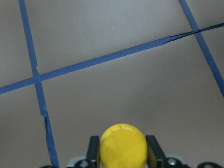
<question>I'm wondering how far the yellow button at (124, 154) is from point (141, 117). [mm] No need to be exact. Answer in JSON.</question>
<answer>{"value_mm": 106}</answer>
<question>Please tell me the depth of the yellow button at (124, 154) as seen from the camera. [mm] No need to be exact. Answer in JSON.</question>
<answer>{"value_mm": 141}</answer>
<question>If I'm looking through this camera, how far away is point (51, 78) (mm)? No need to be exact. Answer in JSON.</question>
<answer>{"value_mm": 259}</answer>
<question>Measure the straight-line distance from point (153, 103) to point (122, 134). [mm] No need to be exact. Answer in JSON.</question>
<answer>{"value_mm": 112}</answer>
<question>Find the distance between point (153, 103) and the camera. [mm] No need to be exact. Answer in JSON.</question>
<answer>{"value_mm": 246}</answer>
